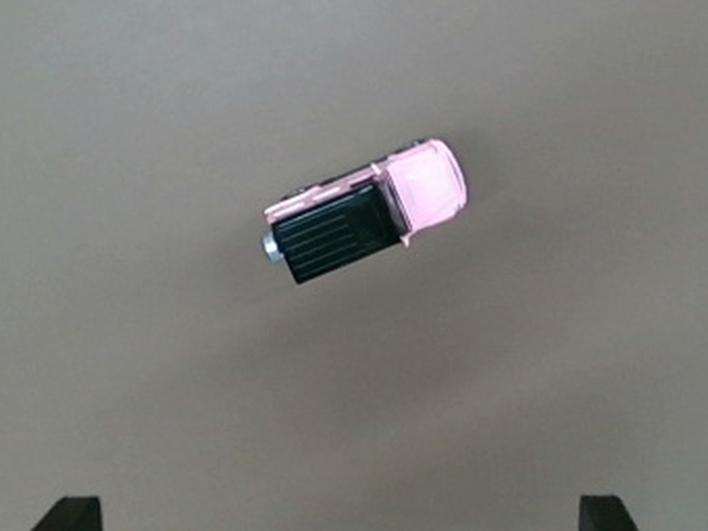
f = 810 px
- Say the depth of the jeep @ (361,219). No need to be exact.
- 0.49 m
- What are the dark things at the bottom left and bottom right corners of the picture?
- They are the tips of the gripper's fingers.
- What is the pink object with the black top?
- a toy car
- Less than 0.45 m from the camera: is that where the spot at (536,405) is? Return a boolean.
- false
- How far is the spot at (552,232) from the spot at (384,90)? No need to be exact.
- 0.15 m
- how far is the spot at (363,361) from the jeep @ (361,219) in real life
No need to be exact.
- 0.12 m
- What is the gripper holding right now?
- nothing
